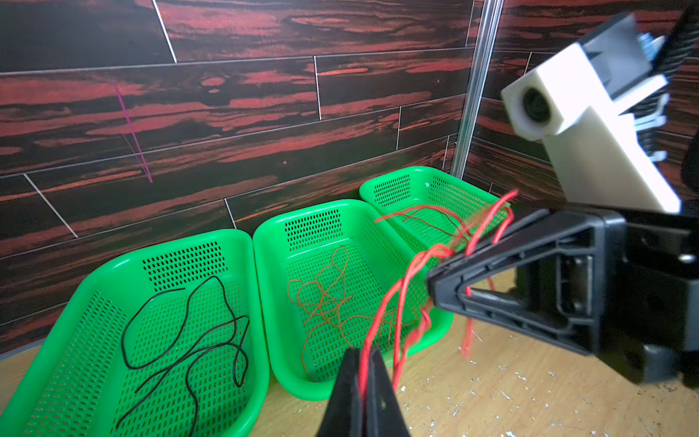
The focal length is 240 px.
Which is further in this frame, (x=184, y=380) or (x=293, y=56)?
(x=293, y=56)

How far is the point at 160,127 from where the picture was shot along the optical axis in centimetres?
39.9

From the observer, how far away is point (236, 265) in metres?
0.52

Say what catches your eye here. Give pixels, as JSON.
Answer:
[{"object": "orange cable", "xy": [322, 298]}]

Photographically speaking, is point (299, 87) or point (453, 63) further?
point (453, 63)

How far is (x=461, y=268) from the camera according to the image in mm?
125

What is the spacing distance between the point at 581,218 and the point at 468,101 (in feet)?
2.51

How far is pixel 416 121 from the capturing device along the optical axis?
2.263 feet

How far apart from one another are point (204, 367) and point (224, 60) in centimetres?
46.2

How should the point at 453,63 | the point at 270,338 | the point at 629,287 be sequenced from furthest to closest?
the point at 453,63 → the point at 270,338 → the point at 629,287

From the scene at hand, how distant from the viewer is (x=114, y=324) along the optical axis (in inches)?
16.40

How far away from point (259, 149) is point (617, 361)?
21.23 inches

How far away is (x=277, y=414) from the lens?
0.34 meters

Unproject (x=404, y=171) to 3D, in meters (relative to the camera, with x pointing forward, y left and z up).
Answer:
(0.725, -0.130, 0.140)

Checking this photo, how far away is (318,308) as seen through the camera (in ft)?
1.54

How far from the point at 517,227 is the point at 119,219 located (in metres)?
0.59

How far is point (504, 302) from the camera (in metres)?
0.13

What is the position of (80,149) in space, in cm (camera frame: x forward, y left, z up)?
(36.6, 41.8, 10.2)
